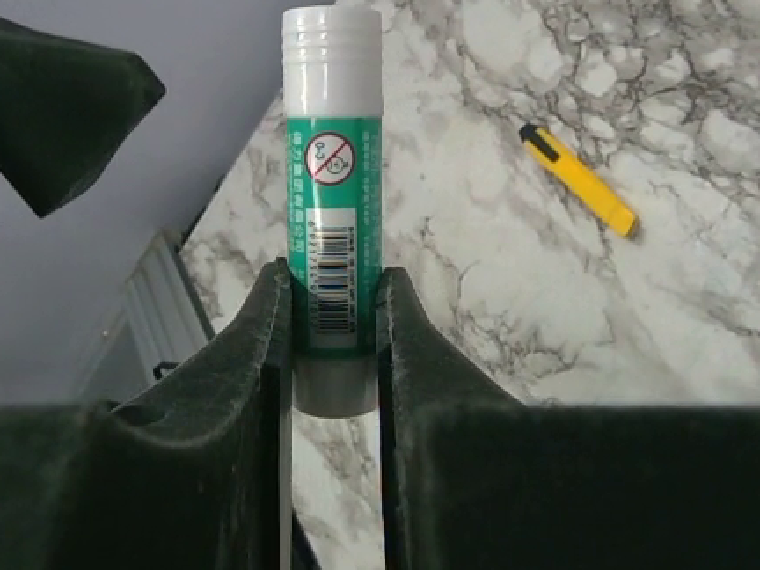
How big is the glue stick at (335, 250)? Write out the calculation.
Physical span ≈ 7.8 cm
Edges: (331, 5), (339, 415)
Apparent span = √((339 − 331)² + (415 − 5)²) = 410 px
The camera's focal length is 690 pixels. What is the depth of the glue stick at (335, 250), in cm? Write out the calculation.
Distance from the camera = focal length × physical span ÷ apparent span = 690 × 7.8 ÷ 410 = 13.1 cm
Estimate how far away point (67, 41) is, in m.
0.176
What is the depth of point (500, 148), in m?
0.452
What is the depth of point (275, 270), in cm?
13.8
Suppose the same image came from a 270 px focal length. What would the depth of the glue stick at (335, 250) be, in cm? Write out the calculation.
Distance from the camera = focal length × physical span ÷ apparent span = 270 × 7.8 ÷ 410 = 5.1 cm
